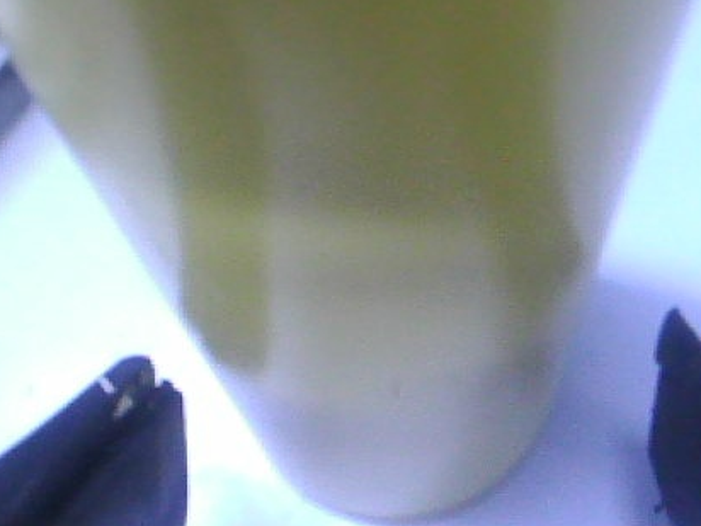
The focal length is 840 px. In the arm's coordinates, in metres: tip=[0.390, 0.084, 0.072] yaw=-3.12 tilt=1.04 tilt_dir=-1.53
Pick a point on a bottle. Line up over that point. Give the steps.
Bottle: at (366, 133)
Spot straight below the gripper: (416, 411)
Gap right in the image ≈ -0.002 m
Gap up in the image ≈ -0.007 m, ignoring height (the point only appears above the landing spot because of the viewpoint)
Image right, in the arm's axes = (cos(yaw), sin(yaw)) = (cos(-3.12), sin(-3.12)) = (-1.000, -0.022)
Image up, in the arm's axes = (-sin(yaw), cos(yaw)) = (0.022, -1.000)
Move = gap right * image right + gap up * image up = -0.002 * (-1.000, -0.022) + (-0.007) * (0.022, -1.000) = (0.002, 0.007) m
New position = tip + move = (0.390, 0.084) + (0.002, 0.007) = (0.392, 0.091) m
Distance to move = sqrt(0.002^2 + 0.007^2) = 0.007 m
Lined up already (within 0.02 m)? 0.007 < 0.02, so yes
